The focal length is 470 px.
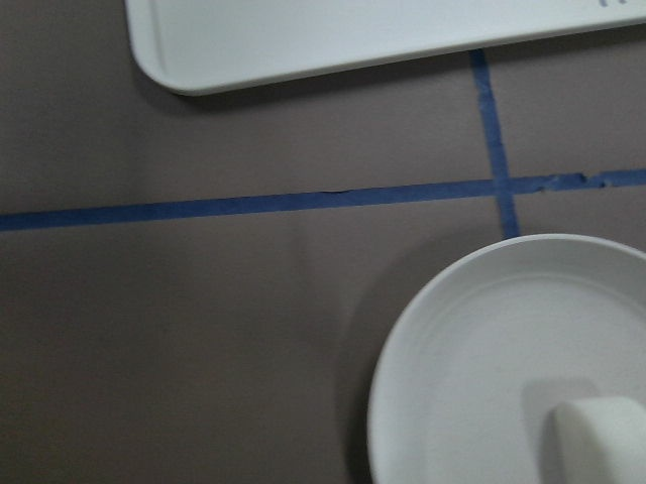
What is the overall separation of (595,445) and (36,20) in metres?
0.412

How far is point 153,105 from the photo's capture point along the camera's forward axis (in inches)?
11.38

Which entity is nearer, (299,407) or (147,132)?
(299,407)

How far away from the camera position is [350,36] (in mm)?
293

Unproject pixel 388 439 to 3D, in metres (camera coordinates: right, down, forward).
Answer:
(0.033, 0.098, 0.237)

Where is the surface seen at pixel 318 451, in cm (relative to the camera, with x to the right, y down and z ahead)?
(-0.3, 11.0, 25.0)

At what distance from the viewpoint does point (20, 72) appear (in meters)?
0.295

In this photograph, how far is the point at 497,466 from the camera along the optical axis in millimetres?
242

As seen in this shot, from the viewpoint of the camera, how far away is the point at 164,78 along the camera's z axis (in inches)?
11.34

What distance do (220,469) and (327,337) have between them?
0.090 meters

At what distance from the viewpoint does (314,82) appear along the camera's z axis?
11.48 inches

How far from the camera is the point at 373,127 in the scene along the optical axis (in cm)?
28.6

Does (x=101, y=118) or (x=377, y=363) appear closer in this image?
(x=377, y=363)

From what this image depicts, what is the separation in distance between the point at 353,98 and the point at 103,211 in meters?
0.165

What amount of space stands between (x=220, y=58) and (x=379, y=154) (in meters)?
0.115

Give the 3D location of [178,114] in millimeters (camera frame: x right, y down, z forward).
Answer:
(-89, -80, 288)

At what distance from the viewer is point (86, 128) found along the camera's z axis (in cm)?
28.6

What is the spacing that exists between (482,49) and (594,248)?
139 mm

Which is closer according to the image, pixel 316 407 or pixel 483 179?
pixel 316 407

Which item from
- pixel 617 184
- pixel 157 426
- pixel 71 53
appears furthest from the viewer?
pixel 71 53

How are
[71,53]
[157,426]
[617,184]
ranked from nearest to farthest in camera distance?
1. [157,426]
2. [617,184]
3. [71,53]

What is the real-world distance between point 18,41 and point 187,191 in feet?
0.501

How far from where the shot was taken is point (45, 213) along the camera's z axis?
27.6cm
